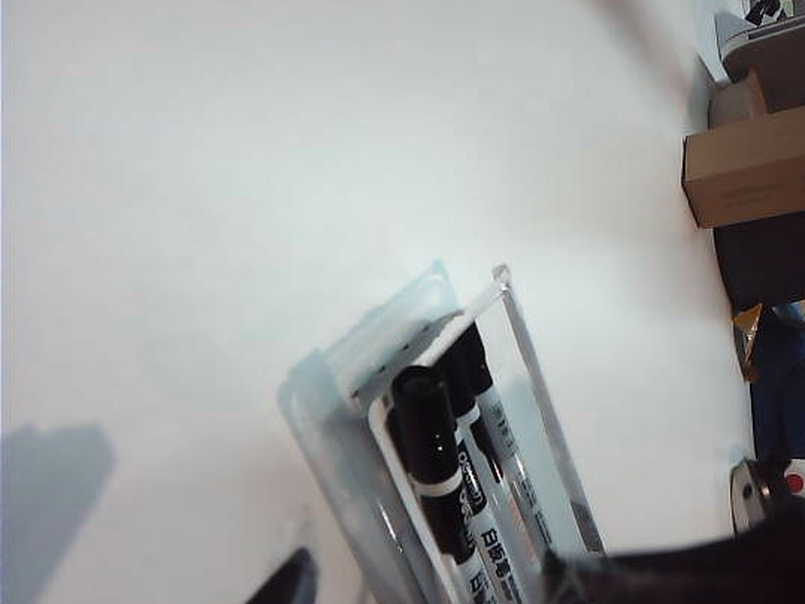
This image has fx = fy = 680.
Q1. 3 cm wide hole, the black marker cap at (426, 423) pass or not
(yes/no)
A1. Yes.

Q2. How long is the black marker cap at (426, 423), as best you can tell?
A2. 3.3 cm.

